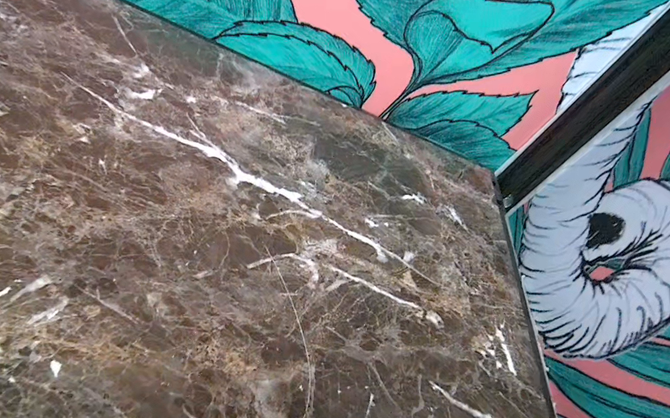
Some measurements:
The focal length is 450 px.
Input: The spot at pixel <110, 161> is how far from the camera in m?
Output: 0.30
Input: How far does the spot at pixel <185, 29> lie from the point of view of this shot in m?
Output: 0.45
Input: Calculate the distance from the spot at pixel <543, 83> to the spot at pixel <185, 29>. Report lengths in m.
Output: 0.37
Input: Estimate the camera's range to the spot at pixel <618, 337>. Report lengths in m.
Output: 0.43
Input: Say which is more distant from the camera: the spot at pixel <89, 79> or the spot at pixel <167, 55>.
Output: spot at pixel <167, 55>
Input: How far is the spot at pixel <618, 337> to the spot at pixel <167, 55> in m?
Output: 0.47
